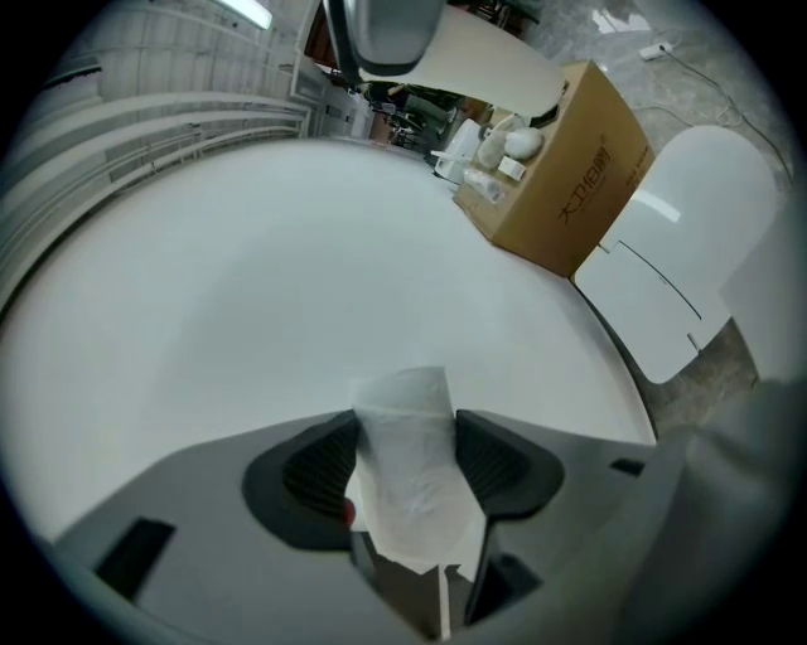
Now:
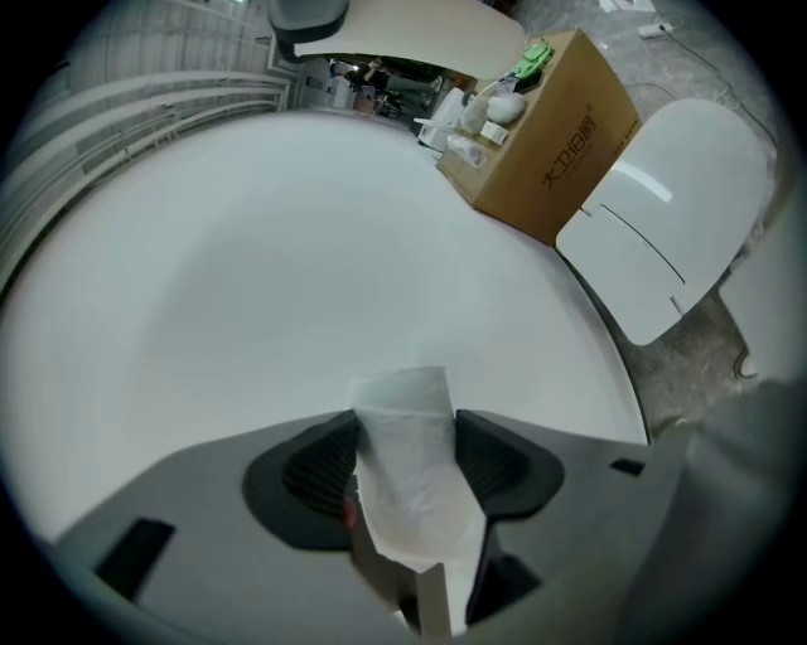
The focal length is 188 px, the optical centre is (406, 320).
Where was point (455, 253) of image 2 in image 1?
[478, 294]
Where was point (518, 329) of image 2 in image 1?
[541, 372]
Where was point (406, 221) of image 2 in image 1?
[429, 259]
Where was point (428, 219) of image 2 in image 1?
[450, 257]
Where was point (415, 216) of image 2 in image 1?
[437, 253]
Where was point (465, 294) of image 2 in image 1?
[490, 338]
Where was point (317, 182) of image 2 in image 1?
[340, 214]
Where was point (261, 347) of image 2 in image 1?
[287, 396]
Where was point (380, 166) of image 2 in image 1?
[400, 200]
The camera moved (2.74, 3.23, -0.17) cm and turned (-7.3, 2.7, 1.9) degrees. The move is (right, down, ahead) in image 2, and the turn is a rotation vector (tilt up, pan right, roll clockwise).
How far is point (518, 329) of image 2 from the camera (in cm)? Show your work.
Same point in image 1: (541, 372)
Lens distortion: too large to triangulate
Depth by eye ≈ 32.0 cm
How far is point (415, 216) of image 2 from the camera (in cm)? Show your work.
Same point in image 1: (437, 253)
Lens distortion: too large to triangulate
Depth by eye ≈ 41.1 cm
